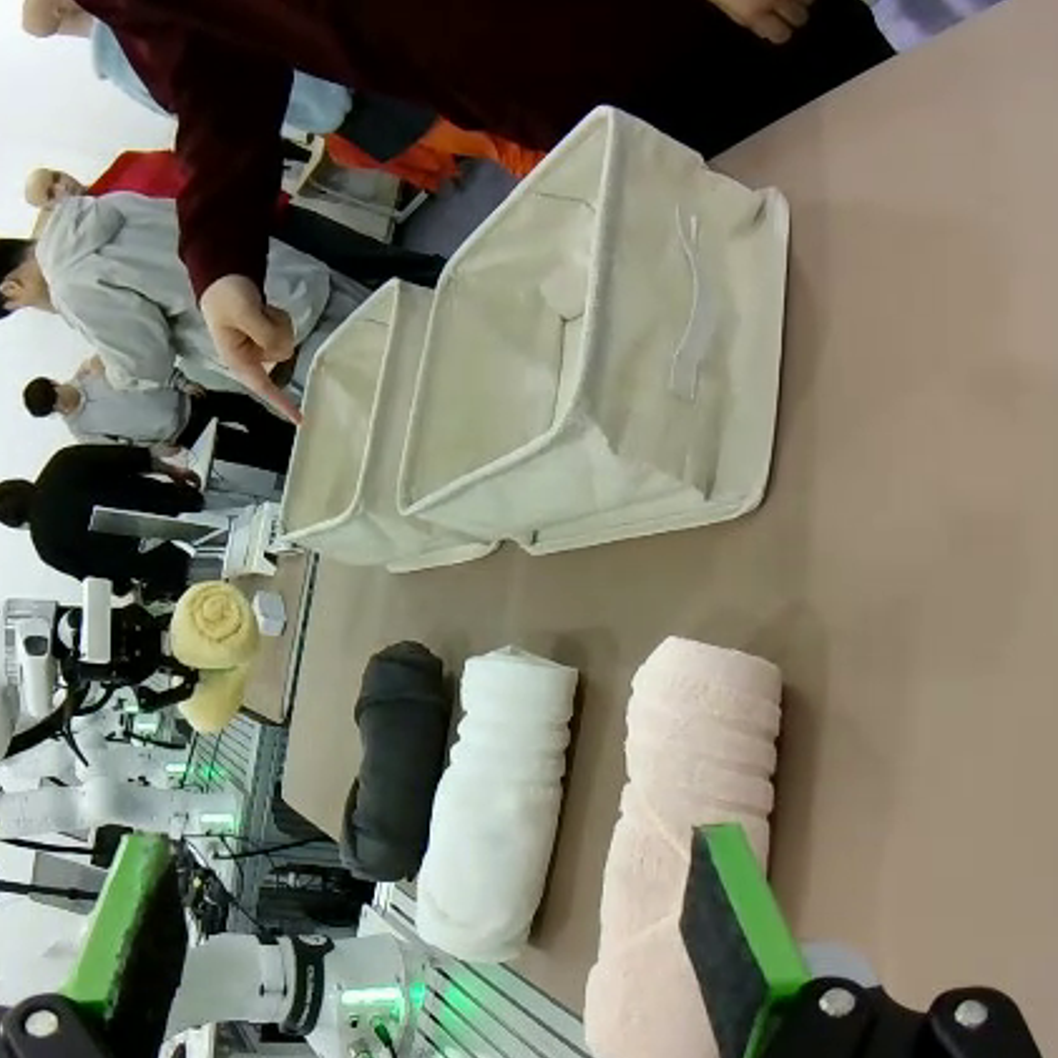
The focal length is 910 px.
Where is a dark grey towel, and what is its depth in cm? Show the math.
Pixel: (403, 709)
Opposite edges: (379, 881), (413, 642)
Apparent size = sqrt((413 - 379)^2 + (881 - 642)^2) = 241 px
True size: about 21.2 cm
Distance from the camera = focal length * true size / apparent size = 910 * 21.2 / 241 = 80.0 cm
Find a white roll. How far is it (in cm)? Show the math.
Pixel: (496, 807)
Opposite edges: (465, 959), (529, 657)
Apparent size = sqrt((529 - 465)^2 + (959 - 657)^2) = 309 px
True size: about 21.1 cm
Distance from the camera = focal length * true size / apparent size = 910 * 21.1 / 309 = 62.1 cm
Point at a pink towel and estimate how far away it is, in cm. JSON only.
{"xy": [704, 707], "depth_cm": 42.9}
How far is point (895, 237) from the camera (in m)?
0.42
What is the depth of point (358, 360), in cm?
95.4
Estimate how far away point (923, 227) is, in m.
0.41
